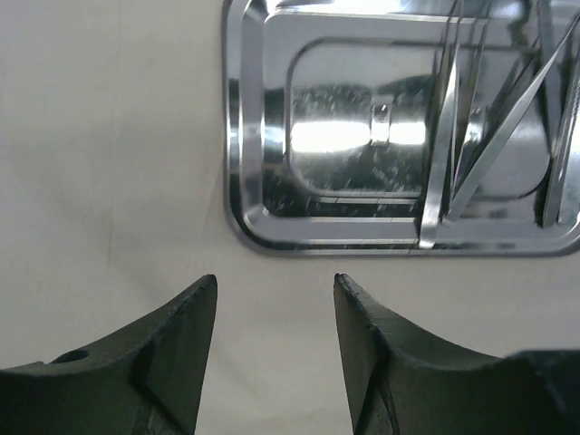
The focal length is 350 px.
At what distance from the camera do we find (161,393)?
82 millimetres

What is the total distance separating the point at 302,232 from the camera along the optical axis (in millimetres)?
220

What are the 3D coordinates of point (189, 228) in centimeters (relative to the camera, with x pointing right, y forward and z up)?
(-6.5, 21.6, -0.5)

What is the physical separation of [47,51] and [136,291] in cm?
14.5

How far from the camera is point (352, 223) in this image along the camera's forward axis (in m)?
0.222

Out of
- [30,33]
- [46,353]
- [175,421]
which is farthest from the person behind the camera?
[46,353]

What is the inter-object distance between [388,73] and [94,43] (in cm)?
16.6

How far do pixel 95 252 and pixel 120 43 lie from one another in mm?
122

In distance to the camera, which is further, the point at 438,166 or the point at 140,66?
the point at 438,166

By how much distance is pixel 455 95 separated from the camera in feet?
0.690

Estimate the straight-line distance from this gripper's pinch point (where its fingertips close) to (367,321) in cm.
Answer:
6.1

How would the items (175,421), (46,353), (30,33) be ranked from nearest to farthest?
1. (175,421)
2. (30,33)
3. (46,353)

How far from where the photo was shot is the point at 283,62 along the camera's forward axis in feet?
0.657

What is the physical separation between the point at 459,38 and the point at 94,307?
0.905 ft

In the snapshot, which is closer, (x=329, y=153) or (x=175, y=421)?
(x=175, y=421)

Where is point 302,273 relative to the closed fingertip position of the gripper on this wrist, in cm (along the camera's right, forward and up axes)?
(1.2, 7.9, -0.9)

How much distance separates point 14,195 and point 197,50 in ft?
0.448

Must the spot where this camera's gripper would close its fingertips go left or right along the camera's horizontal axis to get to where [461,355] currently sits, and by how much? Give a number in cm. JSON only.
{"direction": "right", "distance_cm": 4.0}

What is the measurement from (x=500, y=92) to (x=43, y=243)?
0.291m

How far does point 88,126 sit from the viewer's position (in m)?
0.201

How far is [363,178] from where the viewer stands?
21.7 centimetres

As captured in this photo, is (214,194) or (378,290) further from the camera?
(378,290)

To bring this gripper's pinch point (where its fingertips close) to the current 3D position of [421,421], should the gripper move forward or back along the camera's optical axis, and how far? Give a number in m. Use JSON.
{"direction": "back", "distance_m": 0.091}

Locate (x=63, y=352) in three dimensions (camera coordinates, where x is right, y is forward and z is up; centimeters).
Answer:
(-15.0, 22.6, -8.5)

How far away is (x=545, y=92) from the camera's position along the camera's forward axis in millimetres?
213

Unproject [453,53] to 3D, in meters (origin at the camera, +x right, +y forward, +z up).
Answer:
(0.092, 0.205, 0.098)

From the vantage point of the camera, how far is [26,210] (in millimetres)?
207
